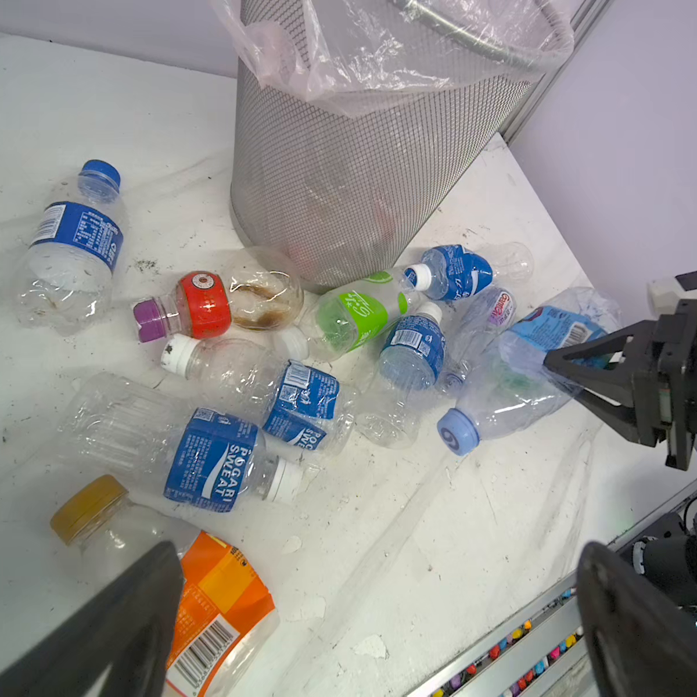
Measured along its longest side, the blue-labelled bottle at 209,459 is about 7 in.
Of the red-labelled bottle at 197,305 and the orange-labelled bottle at 222,603, the one nearer the lens is the orange-labelled bottle.
